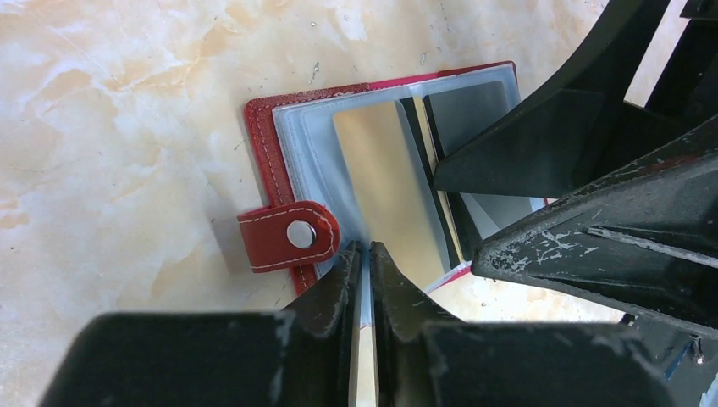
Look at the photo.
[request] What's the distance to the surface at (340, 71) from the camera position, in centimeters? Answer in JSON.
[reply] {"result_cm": 16.4}
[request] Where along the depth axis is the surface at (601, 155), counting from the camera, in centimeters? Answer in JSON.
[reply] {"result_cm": 16.6}
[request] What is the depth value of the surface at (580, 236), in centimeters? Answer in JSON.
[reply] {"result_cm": 11.1}
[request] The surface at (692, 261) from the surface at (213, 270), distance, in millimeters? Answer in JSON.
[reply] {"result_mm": 162}
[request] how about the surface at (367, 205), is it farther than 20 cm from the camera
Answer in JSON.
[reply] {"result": false}
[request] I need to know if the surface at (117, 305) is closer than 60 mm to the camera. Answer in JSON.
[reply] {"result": false}
